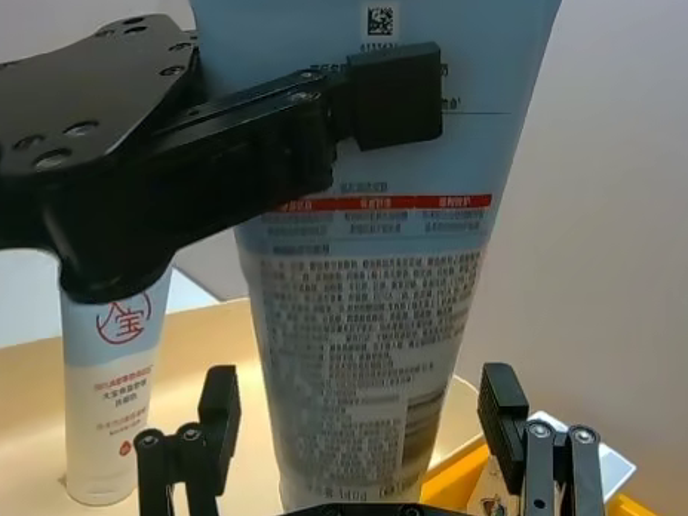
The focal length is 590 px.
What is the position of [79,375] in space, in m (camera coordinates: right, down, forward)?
(-0.159, 0.071, 0.342)

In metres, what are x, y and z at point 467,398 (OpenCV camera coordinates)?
(0.101, 0.115, 0.481)

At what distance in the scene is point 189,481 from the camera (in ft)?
0.442

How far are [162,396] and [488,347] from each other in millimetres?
282

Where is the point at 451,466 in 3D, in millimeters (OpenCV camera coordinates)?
(72, 140, 392)

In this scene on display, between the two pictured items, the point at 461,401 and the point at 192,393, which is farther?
the point at 192,393

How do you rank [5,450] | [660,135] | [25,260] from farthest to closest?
[25,260] > [5,450] > [660,135]

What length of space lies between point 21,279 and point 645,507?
0.635 m

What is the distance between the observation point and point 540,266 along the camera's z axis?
0.436m

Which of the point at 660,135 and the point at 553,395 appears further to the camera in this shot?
the point at 553,395

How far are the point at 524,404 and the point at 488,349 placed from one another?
0.330 m

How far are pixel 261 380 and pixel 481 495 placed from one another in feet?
0.800

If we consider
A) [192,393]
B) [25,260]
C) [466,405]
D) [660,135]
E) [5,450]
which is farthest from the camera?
[25,260]

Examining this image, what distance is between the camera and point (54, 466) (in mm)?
402

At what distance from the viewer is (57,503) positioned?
14.87 inches

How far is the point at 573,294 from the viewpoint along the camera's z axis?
422mm

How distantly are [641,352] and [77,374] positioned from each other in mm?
363

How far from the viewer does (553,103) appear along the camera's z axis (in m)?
0.416

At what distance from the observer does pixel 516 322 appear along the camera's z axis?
17.88 inches

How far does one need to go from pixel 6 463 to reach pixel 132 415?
0.110m

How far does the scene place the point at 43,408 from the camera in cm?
42.3

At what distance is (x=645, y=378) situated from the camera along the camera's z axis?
15.52 inches

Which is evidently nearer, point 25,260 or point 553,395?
point 553,395
